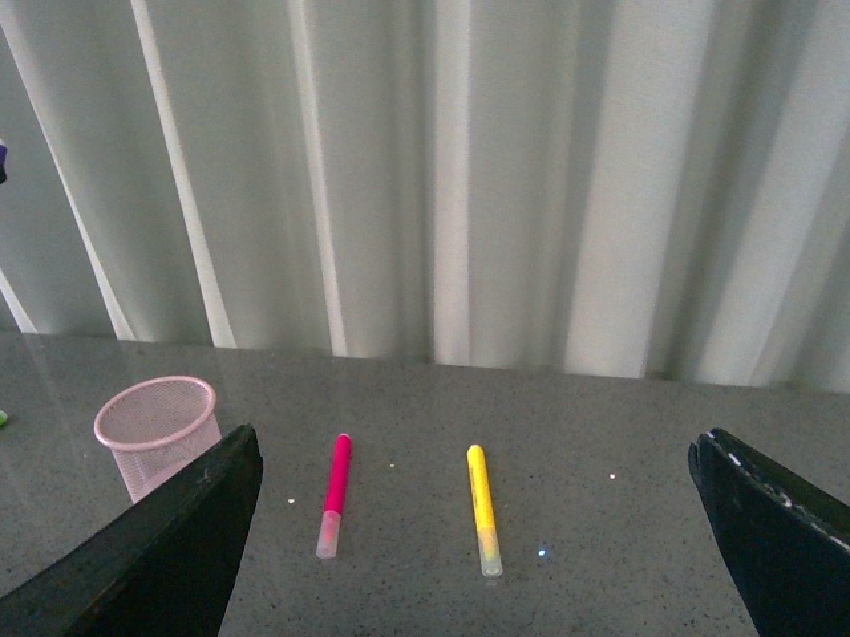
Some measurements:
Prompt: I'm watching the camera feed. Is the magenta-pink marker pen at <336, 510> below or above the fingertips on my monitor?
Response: Below

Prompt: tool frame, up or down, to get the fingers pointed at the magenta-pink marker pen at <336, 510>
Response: Down

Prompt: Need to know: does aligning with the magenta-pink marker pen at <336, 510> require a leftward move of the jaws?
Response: Yes

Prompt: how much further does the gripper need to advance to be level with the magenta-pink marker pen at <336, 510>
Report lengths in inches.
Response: About 9 inches

